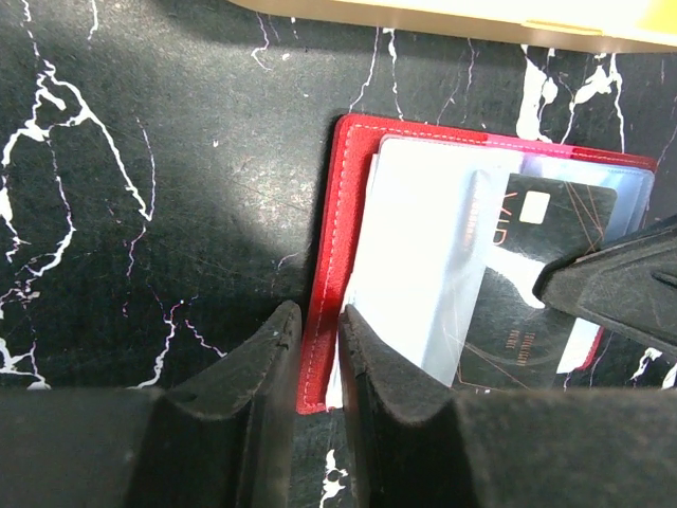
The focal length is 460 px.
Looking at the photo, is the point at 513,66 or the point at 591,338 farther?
the point at 591,338

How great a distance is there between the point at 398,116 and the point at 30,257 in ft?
0.36

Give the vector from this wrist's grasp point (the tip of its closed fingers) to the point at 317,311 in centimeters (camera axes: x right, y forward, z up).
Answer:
(0.0, 0.2, 0.0)

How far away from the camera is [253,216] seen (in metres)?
0.13

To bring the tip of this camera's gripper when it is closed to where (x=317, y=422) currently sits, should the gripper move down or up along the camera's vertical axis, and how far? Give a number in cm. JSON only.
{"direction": "down", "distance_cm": 4.5}

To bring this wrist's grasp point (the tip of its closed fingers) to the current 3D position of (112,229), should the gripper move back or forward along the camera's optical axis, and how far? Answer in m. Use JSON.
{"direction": "back", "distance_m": 0.033}

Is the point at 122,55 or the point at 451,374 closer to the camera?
the point at 122,55

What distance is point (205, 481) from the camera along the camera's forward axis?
5.1 cm

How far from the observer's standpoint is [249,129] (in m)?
0.12

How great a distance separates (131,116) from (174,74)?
0.048 ft

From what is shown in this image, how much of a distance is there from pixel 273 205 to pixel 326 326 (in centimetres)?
4.6

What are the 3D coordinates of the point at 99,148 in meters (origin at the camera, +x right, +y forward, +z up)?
(-0.058, 0.109, 0.026)

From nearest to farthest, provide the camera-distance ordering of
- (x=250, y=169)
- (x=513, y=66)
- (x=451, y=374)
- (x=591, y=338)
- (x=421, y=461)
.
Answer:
(x=421, y=461), (x=250, y=169), (x=513, y=66), (x=451, y=374), (x=591, y=338)

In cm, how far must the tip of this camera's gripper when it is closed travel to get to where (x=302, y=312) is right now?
0.5

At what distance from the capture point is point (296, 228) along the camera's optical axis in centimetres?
14.0

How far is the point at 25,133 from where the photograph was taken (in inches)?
3.97

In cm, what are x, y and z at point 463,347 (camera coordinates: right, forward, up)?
(4.9, 18.0, -3.7)

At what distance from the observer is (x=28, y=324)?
0.12 meters

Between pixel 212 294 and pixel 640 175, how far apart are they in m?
0.18

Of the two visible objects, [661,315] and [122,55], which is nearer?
[122,55]

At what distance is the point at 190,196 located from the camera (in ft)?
0.40

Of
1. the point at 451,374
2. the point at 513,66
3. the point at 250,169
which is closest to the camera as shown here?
the point at 250,169

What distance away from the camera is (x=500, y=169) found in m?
0.16

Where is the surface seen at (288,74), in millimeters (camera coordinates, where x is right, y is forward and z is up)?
(-14, 123, 48)

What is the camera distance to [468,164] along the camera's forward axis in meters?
0.15

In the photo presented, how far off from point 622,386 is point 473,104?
0.701ft

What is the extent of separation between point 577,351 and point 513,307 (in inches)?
2.14
